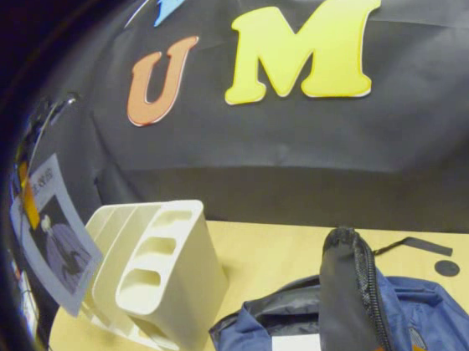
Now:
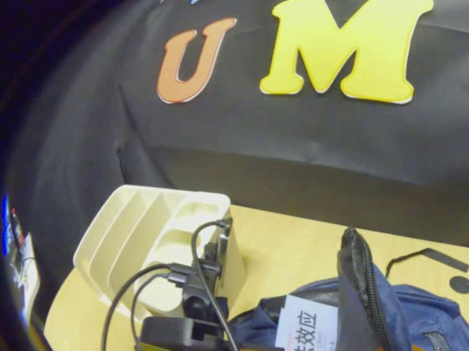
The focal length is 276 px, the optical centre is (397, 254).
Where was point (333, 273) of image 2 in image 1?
[315, 271]
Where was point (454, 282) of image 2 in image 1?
[439, 266]
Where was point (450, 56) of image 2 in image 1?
[402, 46]
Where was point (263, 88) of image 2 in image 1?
[228, 99]
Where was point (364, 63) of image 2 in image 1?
[322, 63]
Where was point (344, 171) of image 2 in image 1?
[314, 170]
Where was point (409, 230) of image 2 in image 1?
[386, 221]
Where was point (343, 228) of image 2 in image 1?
[326, 229]
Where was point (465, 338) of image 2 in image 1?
[460, 315]
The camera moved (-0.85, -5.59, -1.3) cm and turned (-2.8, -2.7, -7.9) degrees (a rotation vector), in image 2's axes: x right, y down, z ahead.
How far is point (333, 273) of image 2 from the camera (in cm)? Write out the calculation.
Same point in image 1: (315, 271)
Lens distortion: small
With the camera's turn undone = (315, 271) rotated by (2.8, 2.7, 7.9) degrees = (328, 247)
Parallax in y = 247 - 273 = -26 px
Pixels from centre = 247 - 254 = -7 px
Depth = (focal length * move down - pixels from centre * move ahead) / parallax = (276 * (-5.59) - (-7) * (-1.3)) / (-26) = (-1542.84 - 9.1) / (-26) = -1551.94 / (-26) = 59.7 cm
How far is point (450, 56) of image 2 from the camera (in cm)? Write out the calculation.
Same point in image 1: (402, 46)
Lens distortion: too large to triangulate
Estimated depth: about 38.3 cm
